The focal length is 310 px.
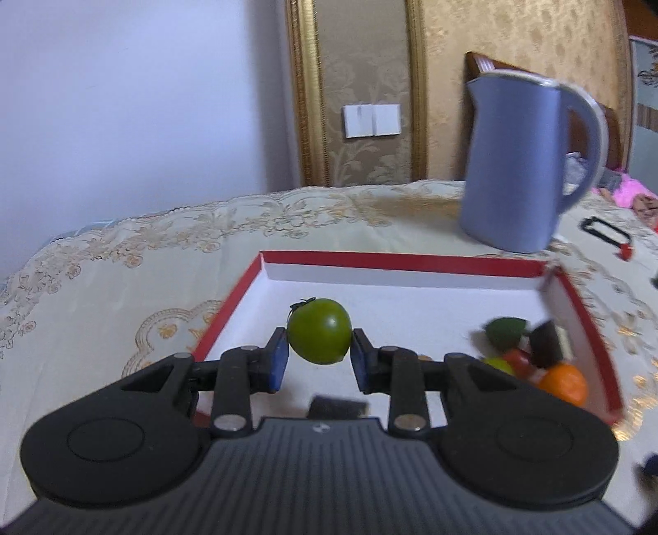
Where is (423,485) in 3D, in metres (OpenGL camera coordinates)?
(0.018, -0.040, -0.041)

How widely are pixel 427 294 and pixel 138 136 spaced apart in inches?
30.90

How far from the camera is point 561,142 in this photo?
27.4 centimetres

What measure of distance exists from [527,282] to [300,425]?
0.30m

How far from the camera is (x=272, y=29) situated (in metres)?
0.64

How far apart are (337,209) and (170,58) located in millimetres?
616

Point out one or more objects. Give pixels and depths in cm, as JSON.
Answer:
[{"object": "red tray", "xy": [370, 259], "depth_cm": 29.5}, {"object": "green tomato", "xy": [320, 331], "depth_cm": 13.2}]

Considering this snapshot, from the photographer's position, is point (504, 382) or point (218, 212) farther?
point (218, 212)

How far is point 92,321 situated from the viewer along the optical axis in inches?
10.85

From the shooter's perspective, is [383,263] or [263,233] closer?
[383,263]

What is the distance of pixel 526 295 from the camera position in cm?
26.3

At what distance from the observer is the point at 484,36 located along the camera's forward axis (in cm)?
79.0

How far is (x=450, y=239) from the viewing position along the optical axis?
0.38m

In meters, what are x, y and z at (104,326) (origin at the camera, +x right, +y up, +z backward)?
(-0.236, -0.073, -0.268)

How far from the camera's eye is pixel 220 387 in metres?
0.07

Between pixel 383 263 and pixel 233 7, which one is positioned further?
pixel 233 7

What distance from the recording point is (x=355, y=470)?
4.7cm

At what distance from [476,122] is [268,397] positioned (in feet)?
1.31
